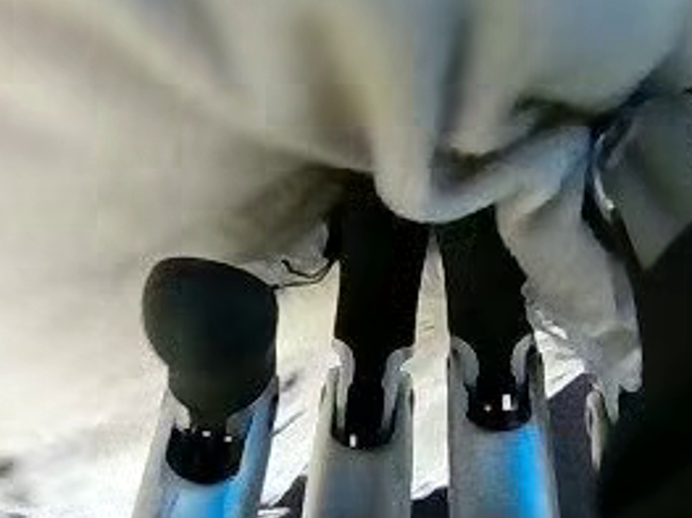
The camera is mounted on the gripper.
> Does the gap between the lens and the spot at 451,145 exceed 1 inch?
yes
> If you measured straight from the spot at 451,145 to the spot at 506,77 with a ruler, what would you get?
0.4 inches
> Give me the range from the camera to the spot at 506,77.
3.3 inches
